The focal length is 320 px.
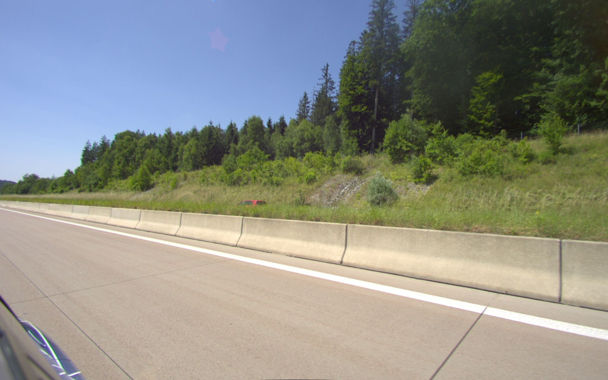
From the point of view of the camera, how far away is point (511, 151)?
33.8m

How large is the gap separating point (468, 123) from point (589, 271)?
1859 inches

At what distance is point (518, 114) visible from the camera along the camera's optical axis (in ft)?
145

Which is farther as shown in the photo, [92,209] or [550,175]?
[550,175]

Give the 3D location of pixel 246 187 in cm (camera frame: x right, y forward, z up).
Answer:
(-869, 5160, 25)

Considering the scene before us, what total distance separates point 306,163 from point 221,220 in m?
45.0

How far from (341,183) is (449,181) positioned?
13686mm

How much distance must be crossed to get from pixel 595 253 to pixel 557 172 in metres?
30.1

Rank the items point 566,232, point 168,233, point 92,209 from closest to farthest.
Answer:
1. point 566,232
2. point 168,233
3. point 92,209

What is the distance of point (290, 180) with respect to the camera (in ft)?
161

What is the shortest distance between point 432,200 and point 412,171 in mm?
9562

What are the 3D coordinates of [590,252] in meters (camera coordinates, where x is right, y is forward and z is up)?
(3.82, 4.14, -0.81)

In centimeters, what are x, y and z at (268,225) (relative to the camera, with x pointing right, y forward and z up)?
(-80, 819, -93)

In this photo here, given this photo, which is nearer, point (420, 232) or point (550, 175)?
point (420, 232)

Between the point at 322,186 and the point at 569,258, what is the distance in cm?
3881

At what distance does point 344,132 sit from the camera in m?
72.2

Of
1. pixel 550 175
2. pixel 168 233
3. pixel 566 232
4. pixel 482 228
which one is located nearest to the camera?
pixel 566 232

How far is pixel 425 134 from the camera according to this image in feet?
132

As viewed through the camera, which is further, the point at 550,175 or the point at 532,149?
the point at 532,149

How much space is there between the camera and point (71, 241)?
1025cm

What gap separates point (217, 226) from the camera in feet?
31.8

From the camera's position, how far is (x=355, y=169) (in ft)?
143

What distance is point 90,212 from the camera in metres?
18.0
